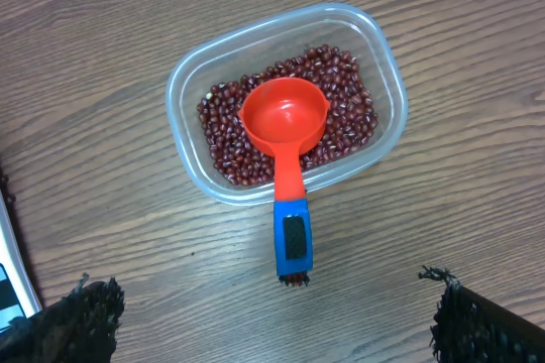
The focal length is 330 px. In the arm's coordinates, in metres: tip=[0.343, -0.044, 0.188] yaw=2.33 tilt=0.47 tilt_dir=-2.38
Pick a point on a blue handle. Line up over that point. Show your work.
Blue handle: at (293, 232)
Going straight down, the gripper lands at: (283, 244)
Error right in the picture ≈ 0.006 m
Error up in the picture ≈ 0.007 m
Picture right, in the arm's axes = (cos(yaw), sin(yaw)) = (cos(2.33), sin(2.33)) = (-0.688, 0.725)
Picture up, in the arm's axes = (-sin(yaw), cos(yaw)) = (-0.725, -0.688)
Move = error right × picture right + error up × picture up = 0.006 × (-0.688, 0.725) + 0.007 × (-0.725, -0.688) = (-0.009, 0.000) m
New position = tip + move = (0.343, -0.044) + (-0.009, 0.000) = (0.334, -0.044) m
Distance to move = √((-0.009)² + 0.000²) = 0.009 m
Lined up before moving (within 0.02 m)? 0.009 < 0.02, so yes
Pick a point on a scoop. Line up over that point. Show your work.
Scoop: at (282, 112)
Going straight down, the gripper lands at: (283, 244)
Error right in the picture ≈ -0.001 m
Error up in the picture ≈ 0.096 m
Picture right, in the arm's axes = (cos(yaw), sin(yaw)) = (cos(2.33), sin(2.33)) = (-0.688, 0.725)
Picture up, in the arm's axes = (-sin(yaw), cos(yaw)) = (-0.725, -0.688)
Move = error right × picture right + error up × picture up = -0.001 × (-0.688, 0.725) + 0.096 × (-0.725, -0.688) = (-0.069, -0.067) m
New position = tip + move = (0.343, -0.044) + (-0.069, -0.067) = (0.274, -0.111) m
Distance to move = √((-0.069)² + (-0.067)²) = 0.096 m
Lined up before moving (within 0.02 m)? 0.096 ≥ 0.02, so no
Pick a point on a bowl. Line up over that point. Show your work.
Bowl: at (336, 24)
Going straight down, the gripper lands at: (283, 244)
Error right in the picture ≈ 0.038 m
Error up in the picture ≈ 0.152 m
Picture right, in the arm's axes = (cos(yaw), sin(yaw)) = (cos(2.33), sin(2.33)) = (-0.688, 0.725)
Picture up, in the arm's axes = (-sin(yaw), cos(yaw)) = (-0.725, -0.688)
Move = error right × picture right + error up × picture up = 0.038 × (-0.688, 0.725) + 0.152 × (-0.725, -0.688) = (-0.136, -0.077) m
New position = tip + move = (0.343, -0.044) + (-0.136, -0.077) = (0.207, -0.121) m
Distance to move = √((-0.136)² + (-0.077)²) = 0.156 m
Lined up before moving (within 0.02 m)? 0.156 ≥ 0.02, so no
